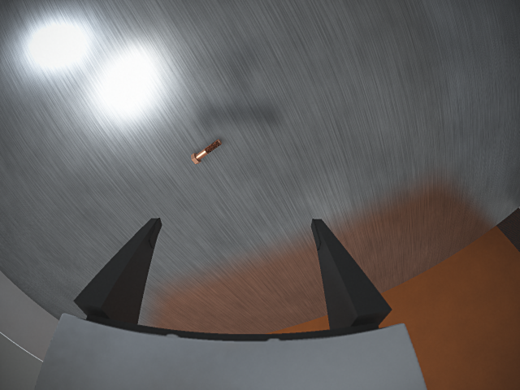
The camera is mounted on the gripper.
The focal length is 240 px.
After going 110 mm forward, am I still short of the bolt? Answer yes or no.
no
Along the direction of approach, how far does pixel (309, 2) lie ahead of the tips?
Projected onto the approach axis, the distance from the fingertips to pixel (309, 2) comes to 99 mm.
Which side of the fingers is the bolt on, and how far over?
The left/right gap between the gripper fingers and the bolt measures 31 mm left.
